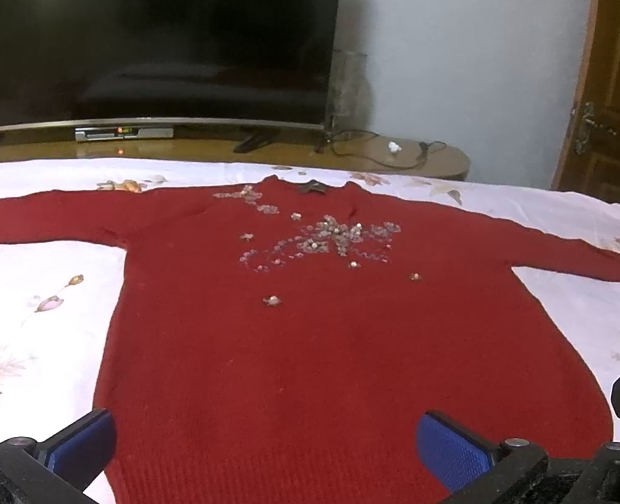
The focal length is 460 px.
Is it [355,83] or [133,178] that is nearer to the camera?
[133,178]

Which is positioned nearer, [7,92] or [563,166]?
[7,92]

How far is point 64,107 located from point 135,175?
1.999ft

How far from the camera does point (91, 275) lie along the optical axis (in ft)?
1.34

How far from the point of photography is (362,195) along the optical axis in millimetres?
682

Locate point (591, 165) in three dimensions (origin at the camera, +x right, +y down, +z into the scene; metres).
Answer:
(1.058, -0.347, 1.484)

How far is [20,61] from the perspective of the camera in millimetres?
970

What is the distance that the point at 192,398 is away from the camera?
29.4 cm

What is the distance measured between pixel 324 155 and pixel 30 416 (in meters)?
1.03

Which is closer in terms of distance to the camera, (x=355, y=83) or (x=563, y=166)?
(x=355, y=83)

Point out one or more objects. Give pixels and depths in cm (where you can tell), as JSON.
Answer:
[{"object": "long red knit sweater", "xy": [330, 358], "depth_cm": 34.9}, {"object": "low wooden TV stand", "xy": [176, 150]}, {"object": "large curved TV", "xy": [127, 15], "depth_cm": 98.1}]

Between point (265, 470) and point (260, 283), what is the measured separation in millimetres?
205

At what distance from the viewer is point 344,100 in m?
1.32

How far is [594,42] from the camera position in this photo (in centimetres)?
126.5

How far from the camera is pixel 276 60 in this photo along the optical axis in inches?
43.66

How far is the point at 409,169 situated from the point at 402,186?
0.45 metres

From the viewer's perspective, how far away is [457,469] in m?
0.11

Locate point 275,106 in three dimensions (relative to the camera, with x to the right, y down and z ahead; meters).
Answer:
(-0.085, -0.379, 1.168)
